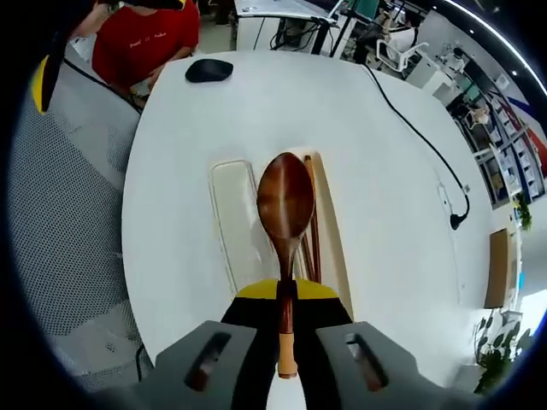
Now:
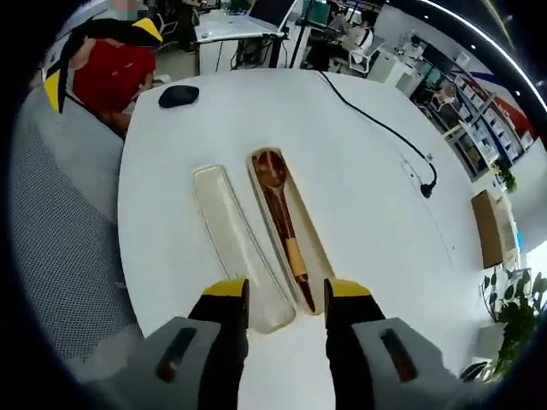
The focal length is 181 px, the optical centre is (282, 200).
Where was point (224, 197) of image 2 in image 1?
[245, 200]
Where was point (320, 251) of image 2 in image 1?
[342, 280]
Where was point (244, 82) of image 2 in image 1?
[283, 65]
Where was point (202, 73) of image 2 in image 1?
[238, 48]
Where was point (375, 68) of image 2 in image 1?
[415, 72]
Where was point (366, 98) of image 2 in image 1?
[410, 106]
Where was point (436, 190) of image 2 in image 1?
[464, 224]
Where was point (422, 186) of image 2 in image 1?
[452, 216]
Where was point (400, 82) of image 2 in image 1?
[438, 91]
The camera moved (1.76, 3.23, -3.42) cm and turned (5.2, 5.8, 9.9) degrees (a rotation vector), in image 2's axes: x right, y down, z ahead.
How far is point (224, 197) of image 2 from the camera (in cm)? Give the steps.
Same point in image 1: (245, 200)
Lens distortion: small
Without the rotation = (245, 200) rotated by (-5.2, -5.8, -9.9) degrees = (227, 225)
Parallax in y = 225 - 197 = 28 px
Pixels from centre = 225 - 200 = 25 px
Depth = (focal length * move down - pixels from centre * move ahead) / parallax = (181 * 3.23 - 25 * (-3.42)) / 28 = (584.63 - (-85.5)) / 28 = 670.13 / 28 = 23.9 cm
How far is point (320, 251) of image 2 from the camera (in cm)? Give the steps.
Same point in image 1: (342, 280)
Lens distortion: too large to triangulate
Estimated depth: about 21.5 cm
